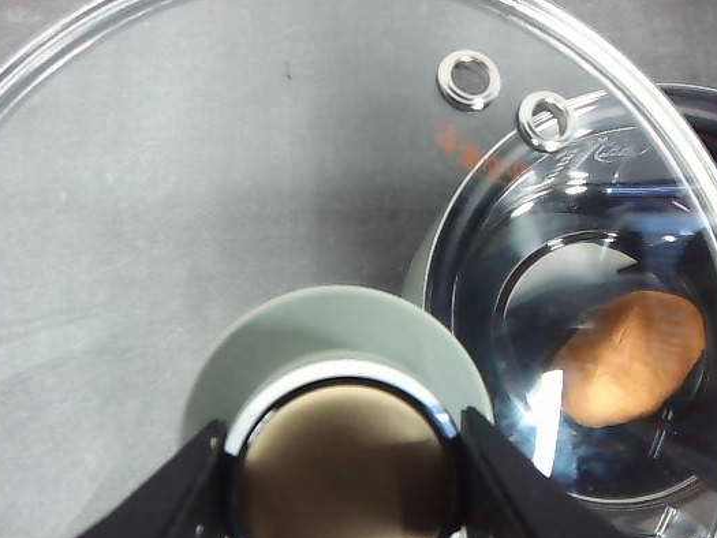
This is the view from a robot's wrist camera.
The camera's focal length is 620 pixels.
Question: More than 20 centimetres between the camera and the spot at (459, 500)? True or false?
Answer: false

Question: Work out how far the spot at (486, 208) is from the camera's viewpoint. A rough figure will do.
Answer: 31 centimetres

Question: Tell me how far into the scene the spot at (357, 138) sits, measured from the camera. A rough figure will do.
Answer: 47 centimetres

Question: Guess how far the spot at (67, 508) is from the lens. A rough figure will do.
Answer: 42 centimetres

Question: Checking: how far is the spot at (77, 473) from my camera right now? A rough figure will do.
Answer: 42 centimetres

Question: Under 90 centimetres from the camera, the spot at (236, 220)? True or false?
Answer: true

